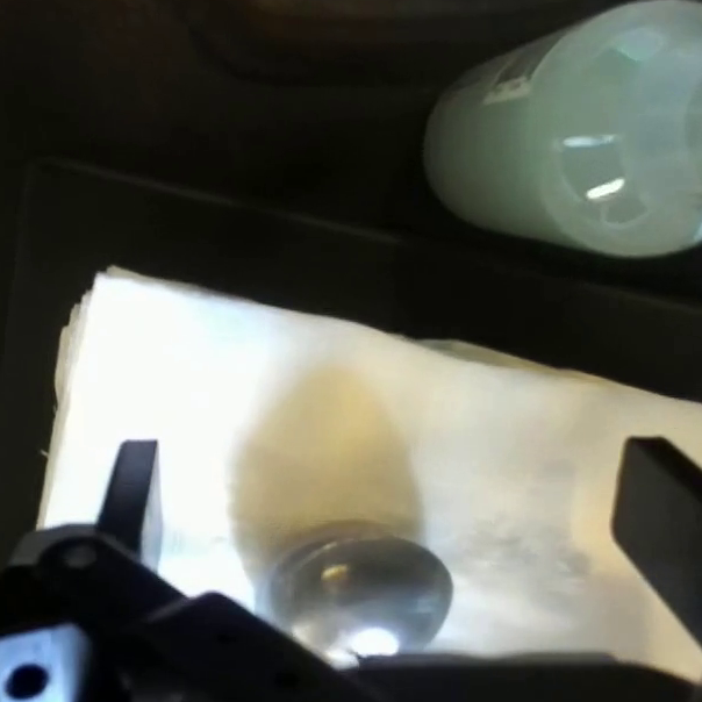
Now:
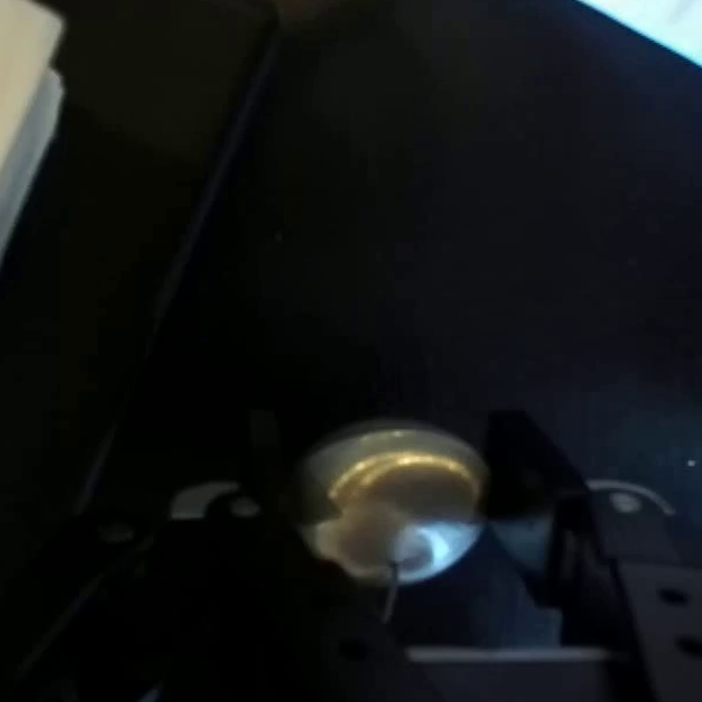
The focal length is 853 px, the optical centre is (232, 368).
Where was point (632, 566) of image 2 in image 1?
on the gripper
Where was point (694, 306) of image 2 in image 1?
out of view
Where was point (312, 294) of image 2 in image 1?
out of view
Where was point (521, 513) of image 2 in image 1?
on the gripper
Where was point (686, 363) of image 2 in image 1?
out of view
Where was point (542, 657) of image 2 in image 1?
on the gripper
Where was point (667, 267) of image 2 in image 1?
out of view
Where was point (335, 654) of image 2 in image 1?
on the gripper
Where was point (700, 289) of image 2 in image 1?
out of view
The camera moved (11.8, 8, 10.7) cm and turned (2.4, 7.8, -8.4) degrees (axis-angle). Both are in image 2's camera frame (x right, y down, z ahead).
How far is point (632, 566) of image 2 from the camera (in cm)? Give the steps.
In image 1: it moves with the camera, so can't triangulate
Depth by eye: about 10.3 cm
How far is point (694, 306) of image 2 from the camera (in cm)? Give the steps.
In image 1: out of view, so can't triangulate
Depth by eye: about 20.2 cm
